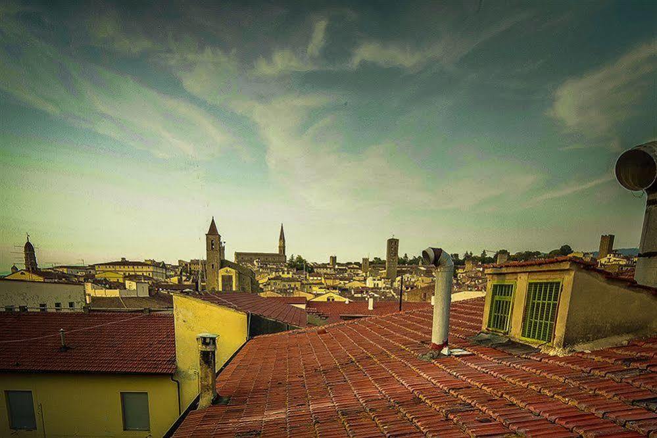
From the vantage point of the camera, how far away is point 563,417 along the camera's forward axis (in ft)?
7.46

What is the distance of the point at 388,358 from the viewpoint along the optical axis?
479 centimetres

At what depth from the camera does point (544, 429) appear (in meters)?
2.19

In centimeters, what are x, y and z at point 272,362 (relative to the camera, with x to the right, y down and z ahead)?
(-131, 337, 598)

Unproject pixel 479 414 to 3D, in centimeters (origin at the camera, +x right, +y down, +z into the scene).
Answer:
(153, 198, 258)

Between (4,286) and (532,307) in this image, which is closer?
(532,307)

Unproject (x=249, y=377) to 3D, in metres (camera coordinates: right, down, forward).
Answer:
(-1.62, 3.24, 5.23)

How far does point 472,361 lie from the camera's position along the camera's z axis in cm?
387

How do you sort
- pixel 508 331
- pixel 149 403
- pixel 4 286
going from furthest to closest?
1. pixel 4 286
2. pixel 149 403
3. pixel 508 331

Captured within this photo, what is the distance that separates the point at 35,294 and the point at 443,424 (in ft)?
89.0

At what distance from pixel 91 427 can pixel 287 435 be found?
1001 cm

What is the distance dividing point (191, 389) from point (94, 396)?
125 inches

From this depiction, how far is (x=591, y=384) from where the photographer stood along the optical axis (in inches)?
104

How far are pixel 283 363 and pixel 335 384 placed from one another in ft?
6.82

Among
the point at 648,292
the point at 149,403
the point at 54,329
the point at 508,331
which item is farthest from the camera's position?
the point at 54,329

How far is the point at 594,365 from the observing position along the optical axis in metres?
2.98

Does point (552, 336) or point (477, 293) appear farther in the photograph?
point (477, 293)

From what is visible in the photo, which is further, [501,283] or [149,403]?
[149,403]

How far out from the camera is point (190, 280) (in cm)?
6200

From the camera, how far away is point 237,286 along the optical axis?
46562 millimetres

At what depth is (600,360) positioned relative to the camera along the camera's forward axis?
309 centimetres

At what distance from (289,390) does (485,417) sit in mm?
2931

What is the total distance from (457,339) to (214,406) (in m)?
4.54
